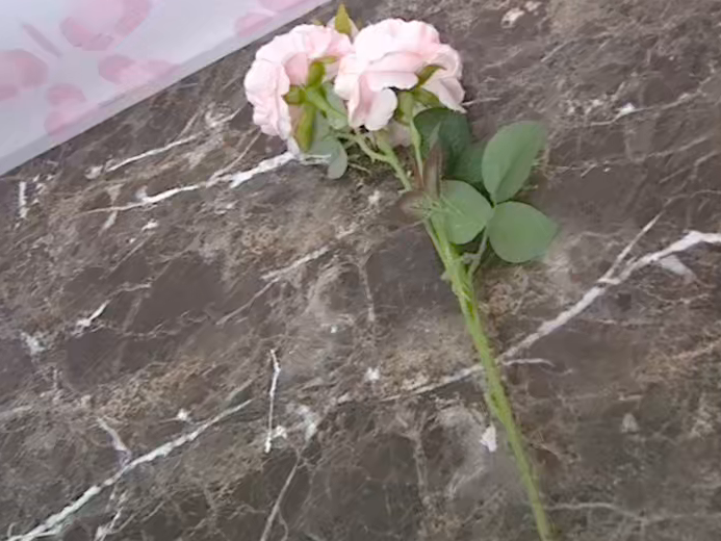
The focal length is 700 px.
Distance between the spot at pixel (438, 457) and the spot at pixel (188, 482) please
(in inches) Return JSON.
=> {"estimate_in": 6.0}
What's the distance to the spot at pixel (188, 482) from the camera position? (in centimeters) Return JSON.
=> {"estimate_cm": 42.3}
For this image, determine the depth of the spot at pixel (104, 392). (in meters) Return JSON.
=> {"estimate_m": 0.482}
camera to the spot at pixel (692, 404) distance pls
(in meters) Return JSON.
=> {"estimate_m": 0.303}
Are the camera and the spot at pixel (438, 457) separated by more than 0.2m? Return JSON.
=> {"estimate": true}
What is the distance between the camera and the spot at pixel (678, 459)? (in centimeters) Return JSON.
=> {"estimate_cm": 29.8}
